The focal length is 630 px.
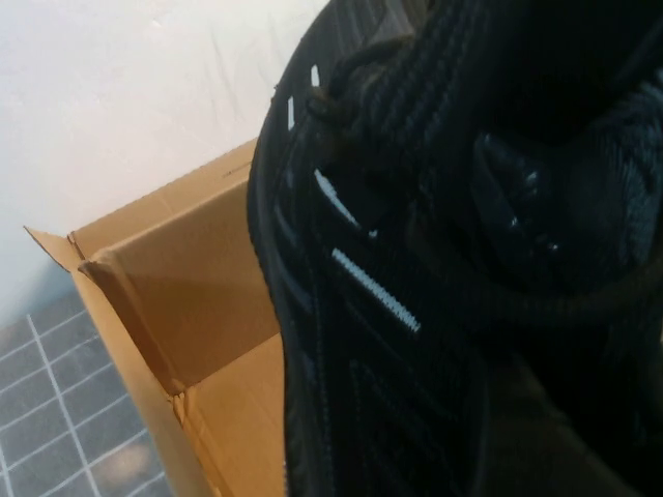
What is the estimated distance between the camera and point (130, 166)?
543 millimetres

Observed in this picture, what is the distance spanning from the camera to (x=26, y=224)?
523 millimetres

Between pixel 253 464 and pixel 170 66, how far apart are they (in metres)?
0.331

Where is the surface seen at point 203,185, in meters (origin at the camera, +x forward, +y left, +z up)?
(0.569, 0.112, 0.069)

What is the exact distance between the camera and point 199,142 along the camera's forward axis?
0.564 m

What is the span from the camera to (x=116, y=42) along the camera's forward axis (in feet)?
1.617

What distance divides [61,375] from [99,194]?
0.507 ft

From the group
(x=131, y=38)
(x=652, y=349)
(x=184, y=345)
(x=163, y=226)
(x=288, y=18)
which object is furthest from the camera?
(x=288, y=18)

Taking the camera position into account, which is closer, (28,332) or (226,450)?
(226,450)

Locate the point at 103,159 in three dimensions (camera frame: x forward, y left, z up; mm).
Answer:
(530, 188, 86)

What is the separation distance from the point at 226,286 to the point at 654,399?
1.061 ft

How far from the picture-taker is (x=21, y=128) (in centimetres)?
48.6

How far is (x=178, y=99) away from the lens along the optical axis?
53.8 centimetres

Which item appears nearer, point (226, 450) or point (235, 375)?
point (226, 450)

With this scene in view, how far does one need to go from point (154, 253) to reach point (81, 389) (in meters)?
0.178

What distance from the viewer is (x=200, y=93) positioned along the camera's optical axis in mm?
545

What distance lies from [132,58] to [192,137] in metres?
0.083

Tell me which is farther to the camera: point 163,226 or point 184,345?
point 184,345

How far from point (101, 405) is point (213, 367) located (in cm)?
10.6

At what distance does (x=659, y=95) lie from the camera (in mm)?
72

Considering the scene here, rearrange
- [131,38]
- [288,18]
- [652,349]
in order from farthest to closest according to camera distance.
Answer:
1. [288,18]
2. [131,38]
3. [652,349]

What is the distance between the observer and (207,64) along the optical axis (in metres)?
0.537

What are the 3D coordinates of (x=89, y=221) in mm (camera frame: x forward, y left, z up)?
(549, 207, 36)
